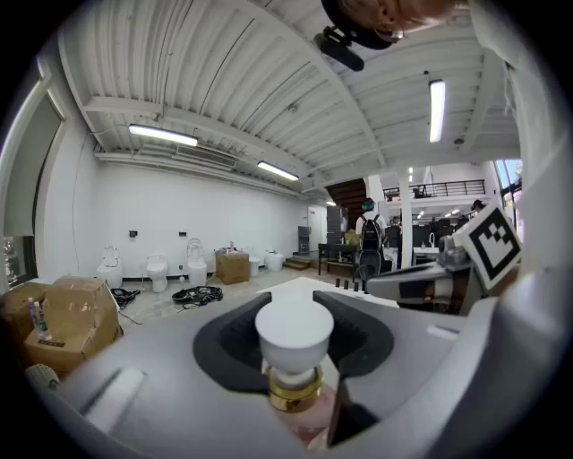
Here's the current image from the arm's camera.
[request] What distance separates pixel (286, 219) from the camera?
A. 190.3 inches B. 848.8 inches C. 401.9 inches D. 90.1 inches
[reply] A
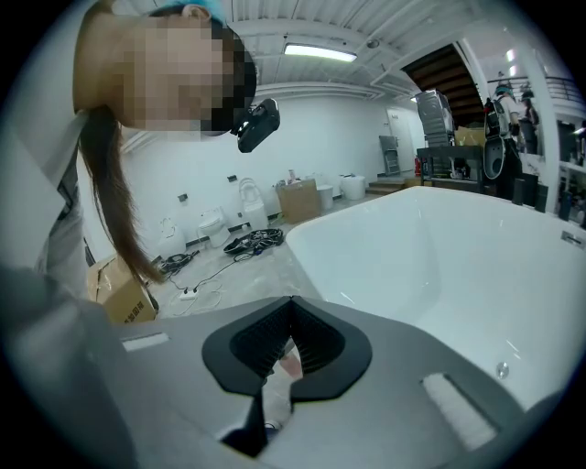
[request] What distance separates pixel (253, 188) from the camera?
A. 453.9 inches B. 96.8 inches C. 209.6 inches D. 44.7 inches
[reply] B
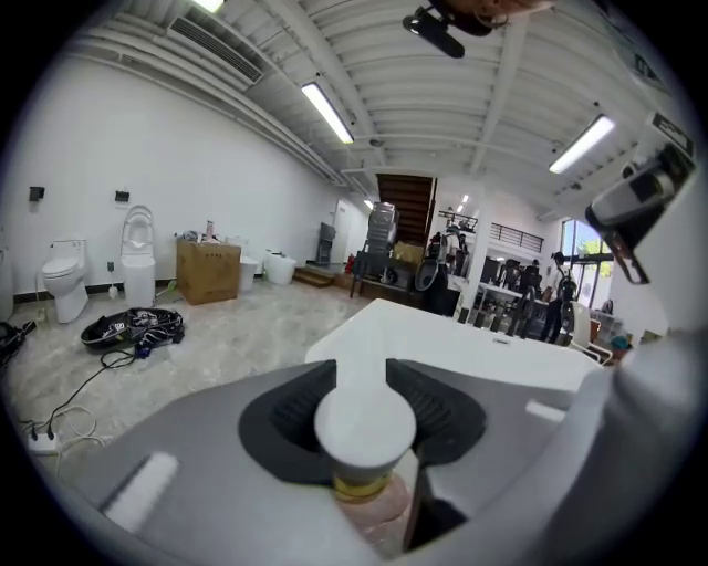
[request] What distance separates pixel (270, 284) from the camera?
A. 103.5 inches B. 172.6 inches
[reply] A
